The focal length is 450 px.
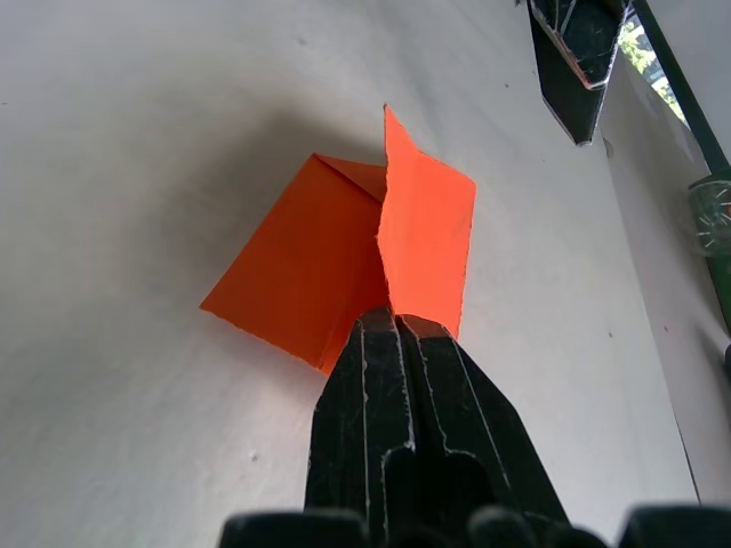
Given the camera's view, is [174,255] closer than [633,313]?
Yes

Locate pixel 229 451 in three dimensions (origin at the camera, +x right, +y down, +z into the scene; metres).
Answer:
(-0.033, 0.044, 0.107)

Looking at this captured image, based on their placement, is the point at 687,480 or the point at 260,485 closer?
the point at 260,485

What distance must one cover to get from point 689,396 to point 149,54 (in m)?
0.337

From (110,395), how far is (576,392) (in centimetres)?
18.5

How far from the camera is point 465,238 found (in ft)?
0.560

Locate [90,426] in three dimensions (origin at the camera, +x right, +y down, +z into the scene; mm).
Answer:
(-58, 33, 92)

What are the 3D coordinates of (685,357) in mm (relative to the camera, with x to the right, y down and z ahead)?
(217, 60, 300)

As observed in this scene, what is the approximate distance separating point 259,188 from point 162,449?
79mm

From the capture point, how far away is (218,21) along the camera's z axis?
0.158m

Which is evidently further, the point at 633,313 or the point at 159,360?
the point at 633,313

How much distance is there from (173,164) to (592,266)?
237 mm

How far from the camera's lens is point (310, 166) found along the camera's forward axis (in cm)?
14.6

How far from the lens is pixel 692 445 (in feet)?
0.827

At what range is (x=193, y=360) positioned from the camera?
109 millimetres

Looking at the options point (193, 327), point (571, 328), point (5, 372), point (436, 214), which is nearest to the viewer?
point (5, 372)

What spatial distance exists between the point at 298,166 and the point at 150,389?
0.286 feet

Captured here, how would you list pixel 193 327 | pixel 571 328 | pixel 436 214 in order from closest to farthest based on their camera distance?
pixel 193 327 → pixel 436 214 → pixel 571 328

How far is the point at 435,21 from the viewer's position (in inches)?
10.45

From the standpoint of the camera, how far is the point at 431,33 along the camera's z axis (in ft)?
0.841

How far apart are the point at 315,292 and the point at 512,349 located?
3.90 inches

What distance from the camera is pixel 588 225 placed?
0.945 ft

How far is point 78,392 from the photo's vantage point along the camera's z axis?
93 mm
